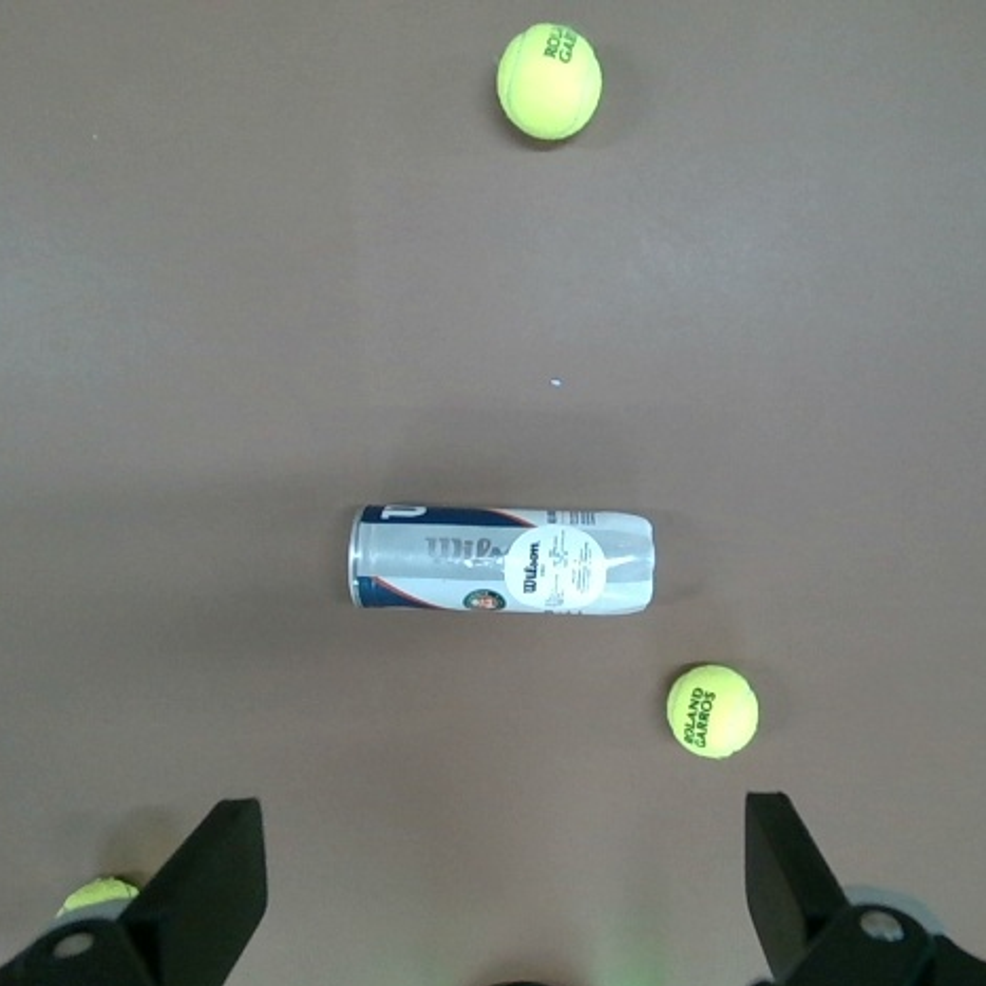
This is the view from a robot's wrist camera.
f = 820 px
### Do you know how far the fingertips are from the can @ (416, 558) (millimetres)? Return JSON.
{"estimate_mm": 408}

